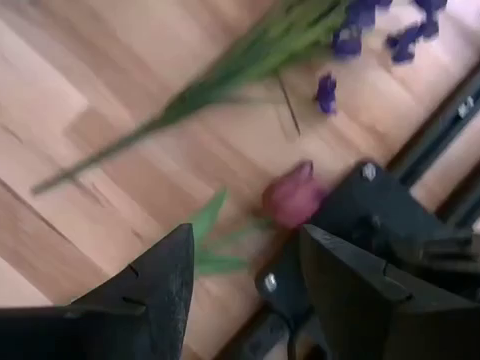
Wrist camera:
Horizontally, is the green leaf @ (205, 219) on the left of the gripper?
Yes.
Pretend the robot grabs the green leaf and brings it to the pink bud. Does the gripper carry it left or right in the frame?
right
